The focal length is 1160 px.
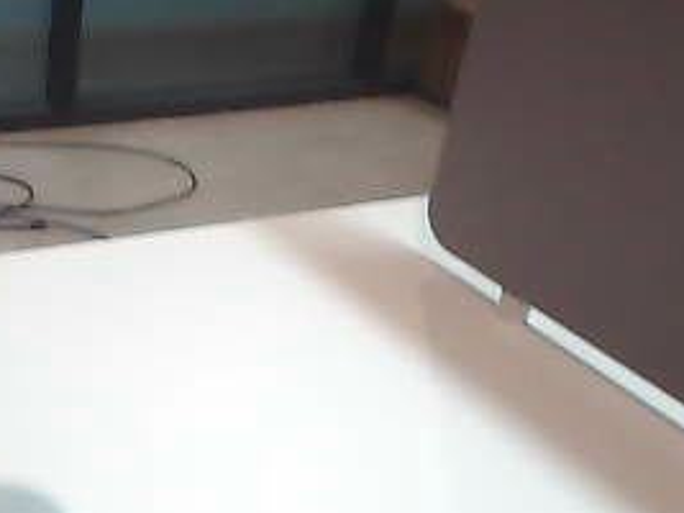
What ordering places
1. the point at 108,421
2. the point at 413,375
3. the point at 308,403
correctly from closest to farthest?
1. the point at 108,421
2. the point at 308,403
3. the point at 413,375

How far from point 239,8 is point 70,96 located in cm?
54.8

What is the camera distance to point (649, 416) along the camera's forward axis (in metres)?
0.78

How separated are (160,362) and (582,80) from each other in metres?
0.33

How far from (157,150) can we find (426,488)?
2416 millimetres

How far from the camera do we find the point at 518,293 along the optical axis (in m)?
0.86

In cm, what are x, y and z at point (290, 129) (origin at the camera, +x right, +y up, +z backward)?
(-14.3, 35.1, -325.8)

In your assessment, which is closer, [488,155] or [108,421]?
[108,421]

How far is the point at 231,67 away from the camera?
3305mm

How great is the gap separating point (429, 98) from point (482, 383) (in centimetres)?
295.2

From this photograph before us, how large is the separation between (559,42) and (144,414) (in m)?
0.37

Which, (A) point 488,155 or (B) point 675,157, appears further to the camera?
(A) point 488,155

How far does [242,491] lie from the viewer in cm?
62.6

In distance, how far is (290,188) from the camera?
289.7 cm

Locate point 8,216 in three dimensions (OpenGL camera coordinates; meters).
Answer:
(-0.724, 0.089, -2.482)

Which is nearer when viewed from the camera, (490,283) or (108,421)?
(108,421)

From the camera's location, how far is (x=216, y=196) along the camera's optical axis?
2.77 meters

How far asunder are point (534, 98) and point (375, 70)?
279.7cm

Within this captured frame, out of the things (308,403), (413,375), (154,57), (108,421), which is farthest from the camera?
(154,57)

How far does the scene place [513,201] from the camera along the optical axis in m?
0.85

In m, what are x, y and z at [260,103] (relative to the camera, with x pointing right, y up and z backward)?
(-0.234, 0.435, -3.346)

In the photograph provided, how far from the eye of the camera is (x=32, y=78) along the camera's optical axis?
2917mm

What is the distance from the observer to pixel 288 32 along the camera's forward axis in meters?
3.37
